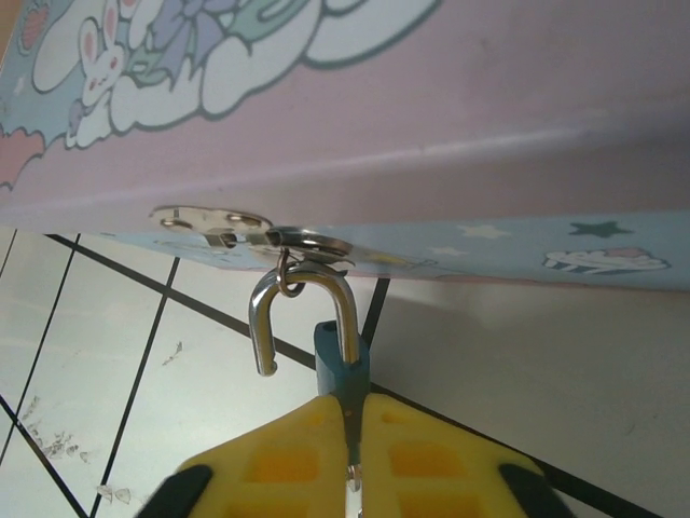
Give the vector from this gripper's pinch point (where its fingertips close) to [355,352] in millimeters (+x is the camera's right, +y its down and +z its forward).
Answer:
(0, -15, 2)

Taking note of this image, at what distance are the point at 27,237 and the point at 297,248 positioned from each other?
0.921ft

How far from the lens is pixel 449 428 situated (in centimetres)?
7.4

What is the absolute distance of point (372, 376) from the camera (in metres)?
0.114

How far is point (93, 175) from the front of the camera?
0.233 ft

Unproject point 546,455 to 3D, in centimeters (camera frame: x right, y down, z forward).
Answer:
(4.2, 4.0, 8.8)

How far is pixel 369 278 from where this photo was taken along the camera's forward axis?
0.399ft

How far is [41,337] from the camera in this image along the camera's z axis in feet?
0.776

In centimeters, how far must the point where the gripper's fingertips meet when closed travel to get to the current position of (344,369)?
1.1

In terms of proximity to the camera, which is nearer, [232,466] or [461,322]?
[232,466]

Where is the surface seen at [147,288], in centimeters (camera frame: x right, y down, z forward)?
(-8.7, 1.1, 18.6)

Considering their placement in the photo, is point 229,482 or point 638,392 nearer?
point 229,482

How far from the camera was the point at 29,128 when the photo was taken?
3.51 inches

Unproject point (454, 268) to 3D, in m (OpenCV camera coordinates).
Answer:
(0.023, 0.001, 0.090)

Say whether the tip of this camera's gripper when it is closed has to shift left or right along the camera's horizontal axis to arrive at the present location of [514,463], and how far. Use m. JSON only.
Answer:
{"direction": "right", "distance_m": 0.023}

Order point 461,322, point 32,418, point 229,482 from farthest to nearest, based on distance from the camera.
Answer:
1. point 32,418
2. point 461,322
3. point 229,482

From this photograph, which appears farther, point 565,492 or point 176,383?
point 176,383

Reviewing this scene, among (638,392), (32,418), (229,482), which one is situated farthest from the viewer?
(32,418)

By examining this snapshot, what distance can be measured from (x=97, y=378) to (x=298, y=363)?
12.0cm

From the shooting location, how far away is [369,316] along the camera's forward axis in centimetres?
11.9

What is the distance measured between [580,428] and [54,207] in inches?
4.36

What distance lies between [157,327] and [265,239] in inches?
4.53

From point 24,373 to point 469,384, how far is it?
25.4cm

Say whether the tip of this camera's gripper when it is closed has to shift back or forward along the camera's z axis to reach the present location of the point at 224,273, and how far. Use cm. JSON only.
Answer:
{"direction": "forward", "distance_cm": 6.5}

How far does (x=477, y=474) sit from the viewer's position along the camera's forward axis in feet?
0.199

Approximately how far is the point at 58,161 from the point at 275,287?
0.048m

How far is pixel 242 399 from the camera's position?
13.9 cm
